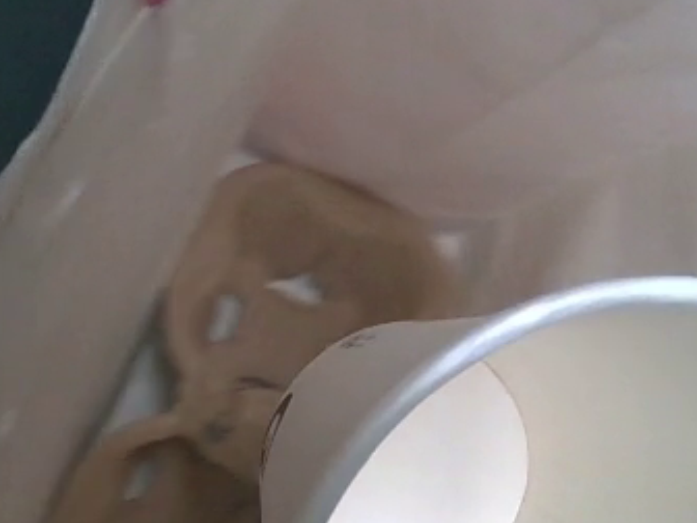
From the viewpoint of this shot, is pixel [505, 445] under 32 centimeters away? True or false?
True
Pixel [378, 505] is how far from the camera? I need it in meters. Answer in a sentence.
From the viewpoint of this photo, pixel [378, 505] is 0.189 meters away.
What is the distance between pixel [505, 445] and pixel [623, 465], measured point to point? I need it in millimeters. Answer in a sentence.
A straight line from pixel [505, 445] to pixel [623, 465] would be 36 millimeters long.
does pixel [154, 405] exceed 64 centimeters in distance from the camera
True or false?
False
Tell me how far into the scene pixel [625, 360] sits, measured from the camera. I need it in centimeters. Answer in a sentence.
The range from the camera to pixel [625, 360] is 14.8 centimeters.
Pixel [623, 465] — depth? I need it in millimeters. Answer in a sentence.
Pixel [623, 465] is at a depth of 168 millimeters.
